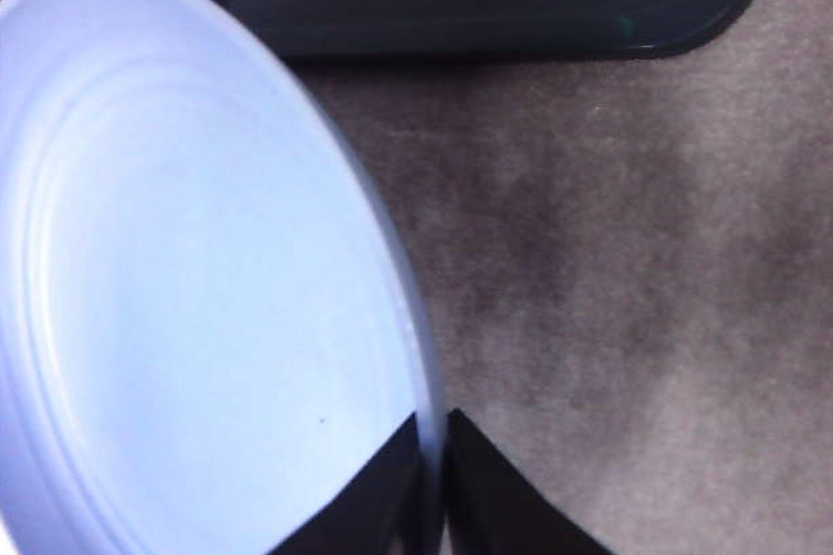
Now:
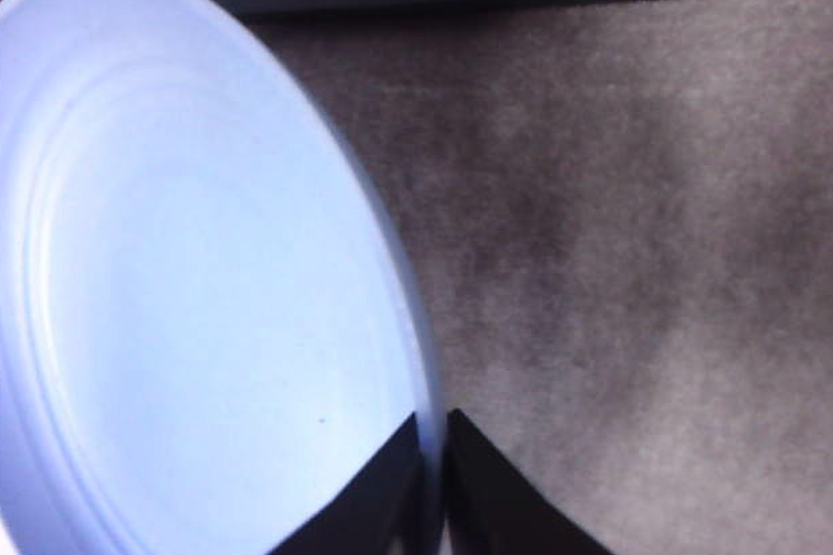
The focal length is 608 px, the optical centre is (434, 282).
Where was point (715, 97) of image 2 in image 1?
[708, 153]
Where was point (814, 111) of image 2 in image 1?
[804, 169]
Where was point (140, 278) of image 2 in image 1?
[150, 313]
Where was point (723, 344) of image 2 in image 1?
[716, 391]
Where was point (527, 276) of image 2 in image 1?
[526, 318]
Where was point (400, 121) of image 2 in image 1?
[406, 164]
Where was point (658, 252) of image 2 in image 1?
[653, 299]
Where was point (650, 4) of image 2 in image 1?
[647, 63]
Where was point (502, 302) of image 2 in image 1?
[501, 342]
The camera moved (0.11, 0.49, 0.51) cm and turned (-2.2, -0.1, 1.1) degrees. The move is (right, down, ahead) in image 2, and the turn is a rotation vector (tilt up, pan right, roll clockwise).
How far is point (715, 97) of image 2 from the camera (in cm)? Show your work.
Match in image 1: (708, 153)
Lens distortion: small
Corrected for the turn = (708, 153) rotated by (2.2, 0.1, -1.1) degrees = (709, 123)
Parallax in y = 123 − 97 = 26 px
Pixels from centre = 123 − 282 = -159 px
Depth = (focal length × move down − pixels from centre × move ahead) ÷ parallax = (608 × 0.49 − (-159) × 0.51) ÷ 26 = (297.92 − (-81.09)) ÷ 26 = 379.01 ÷ 26 = 14.6 cm
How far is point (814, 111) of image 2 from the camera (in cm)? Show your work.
Match in image 1: (804, 169)
Lens distortion: small
Corrected for the turn = (804, 169) rotated by (2.2, 0.1, -1.1) degrees = (806, 137)
Parallax in y = 137 − 111 = 26 px
Pixels from centre = 137 − 282 = -145 px
Depth = (focal length × move down − pixels from centre × move ahead) ÷ parallax = (608 × 0.49 − (-145) × 0.51) ÷ 26 = (297.92 − (-73.95)) ÷ 26 = 371.87 ÷ 26 = 14.3 cm
